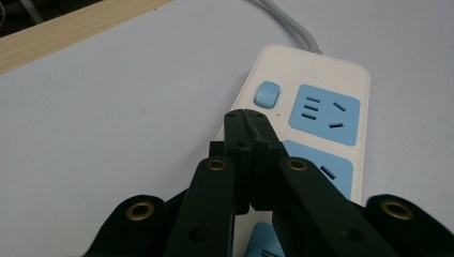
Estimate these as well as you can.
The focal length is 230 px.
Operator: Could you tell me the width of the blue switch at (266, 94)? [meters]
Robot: Approx. 0.012 meters.
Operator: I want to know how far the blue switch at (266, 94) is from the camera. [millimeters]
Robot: Approx. 133 millimeters.
